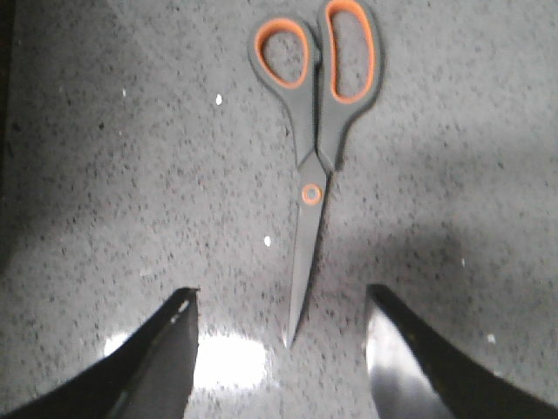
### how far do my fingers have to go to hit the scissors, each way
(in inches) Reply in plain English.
0.9 inches right, 0.8 inches up and 5.6 inches forward in the gripper frame.

